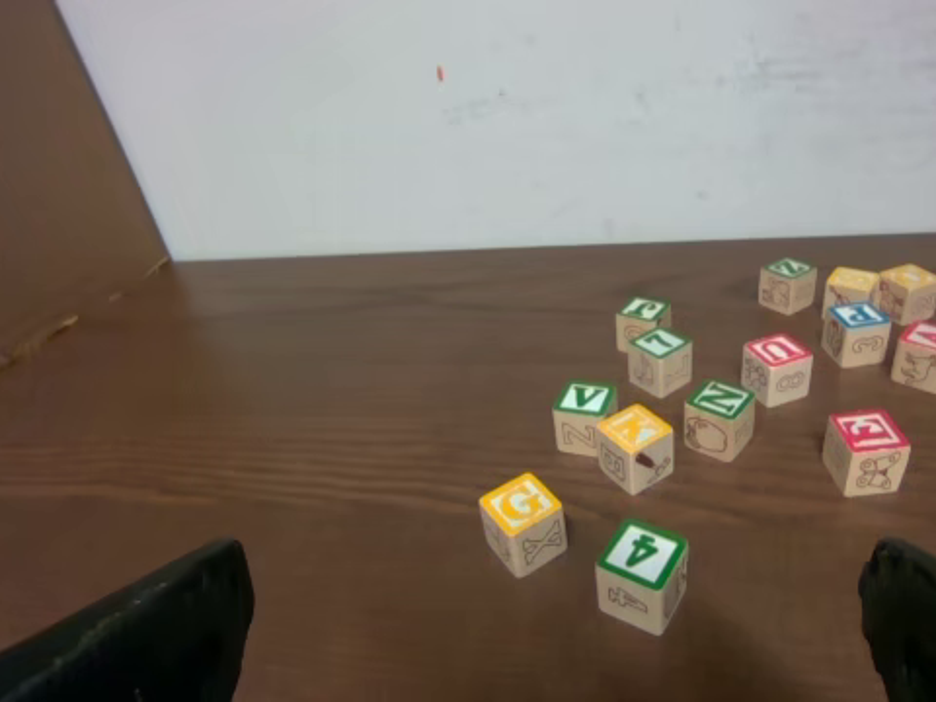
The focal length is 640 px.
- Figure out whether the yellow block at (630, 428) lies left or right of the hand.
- Right.
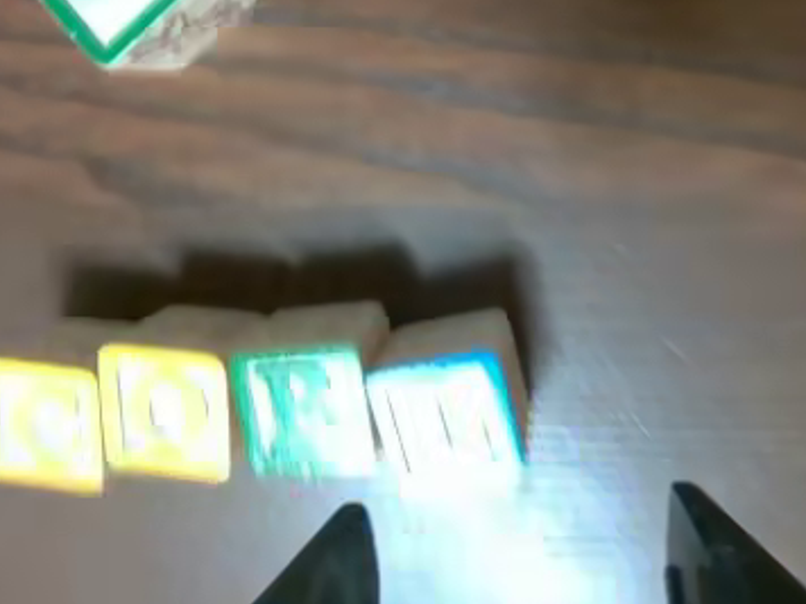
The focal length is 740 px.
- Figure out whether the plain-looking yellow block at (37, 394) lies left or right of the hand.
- Left.
